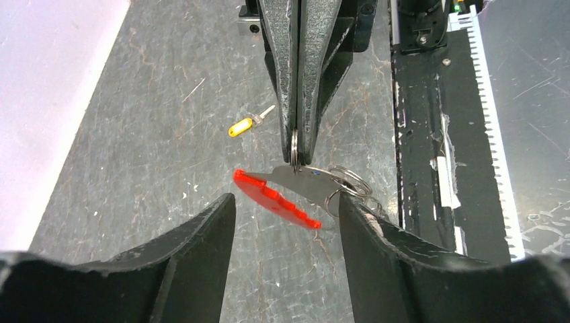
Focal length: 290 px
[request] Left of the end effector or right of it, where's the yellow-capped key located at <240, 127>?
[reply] left
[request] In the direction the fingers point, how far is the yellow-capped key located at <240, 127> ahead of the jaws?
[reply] Close to 11.7 inches.
